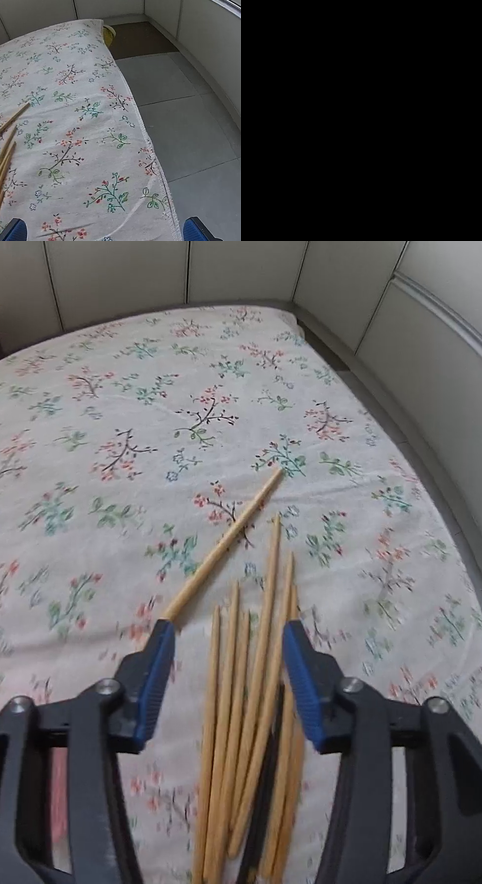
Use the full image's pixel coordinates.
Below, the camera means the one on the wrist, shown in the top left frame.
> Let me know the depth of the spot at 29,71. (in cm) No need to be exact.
35 cm
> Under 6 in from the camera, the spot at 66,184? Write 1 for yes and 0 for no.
0
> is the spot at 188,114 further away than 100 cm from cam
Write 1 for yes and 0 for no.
0
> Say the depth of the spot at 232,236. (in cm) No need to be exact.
41 cm
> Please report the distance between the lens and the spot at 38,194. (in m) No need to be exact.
0.20 m
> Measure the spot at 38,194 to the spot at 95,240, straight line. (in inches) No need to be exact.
4 in
